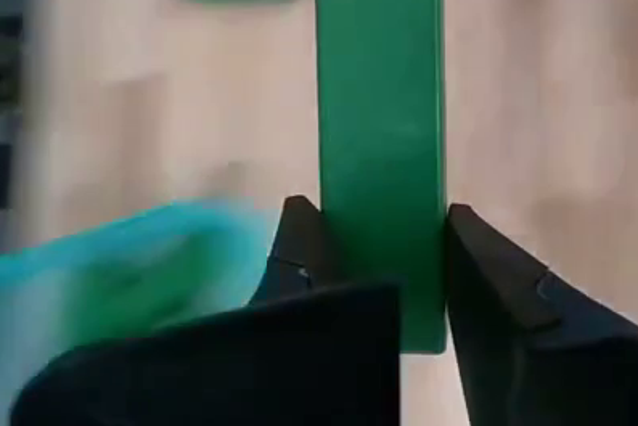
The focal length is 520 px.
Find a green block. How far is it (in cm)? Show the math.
Pixel: (376, 2)
Opposite edges: (319, 162), (443, 159)
Size in pixels = sqrt((443 - 319)^2 + (162 - 159)^2) = 124 px
True size ≈ 2.3 cm
Depth = focal length * true size / size in pixels = 520 * 2.3 / 124 = 9.6 cm
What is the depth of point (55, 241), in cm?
32.7
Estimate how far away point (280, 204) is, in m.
0.296
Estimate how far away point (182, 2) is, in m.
0.327
